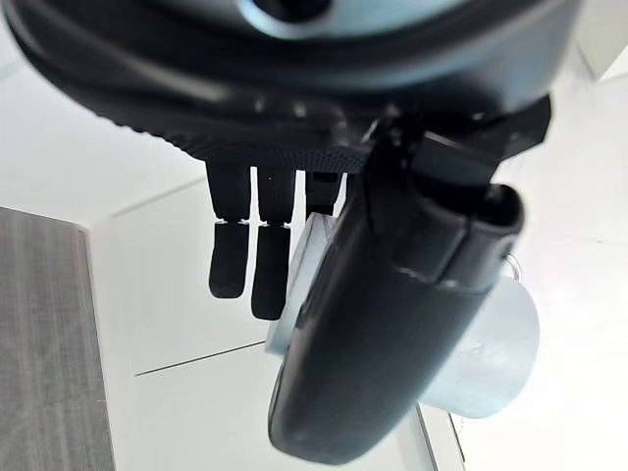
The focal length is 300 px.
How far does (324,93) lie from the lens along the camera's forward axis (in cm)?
7.0

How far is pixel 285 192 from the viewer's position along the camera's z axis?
0.437ft

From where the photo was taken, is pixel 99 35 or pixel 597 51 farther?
pixel 597 51

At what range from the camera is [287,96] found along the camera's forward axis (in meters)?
0.071

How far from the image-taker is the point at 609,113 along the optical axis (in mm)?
708

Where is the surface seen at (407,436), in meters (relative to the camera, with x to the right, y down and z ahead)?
(0.159, 0.379, 0.592)

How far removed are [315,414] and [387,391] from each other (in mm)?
21

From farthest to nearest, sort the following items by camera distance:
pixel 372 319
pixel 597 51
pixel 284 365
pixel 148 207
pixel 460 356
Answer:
pixel 148 207, pixel 597 51, pixel 460 356, pixel 284 365, pixel 372 319

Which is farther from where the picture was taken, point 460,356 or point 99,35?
point 460,356

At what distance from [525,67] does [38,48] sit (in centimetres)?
11.1

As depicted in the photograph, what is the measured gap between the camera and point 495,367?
0.147 m

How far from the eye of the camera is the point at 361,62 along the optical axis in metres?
0.066

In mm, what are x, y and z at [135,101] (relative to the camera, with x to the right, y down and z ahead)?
(-49, -37, 76)

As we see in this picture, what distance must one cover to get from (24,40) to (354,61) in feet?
0.262

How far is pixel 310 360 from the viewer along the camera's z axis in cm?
7.4

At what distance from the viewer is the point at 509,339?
0.151m

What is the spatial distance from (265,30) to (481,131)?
53 millimetres
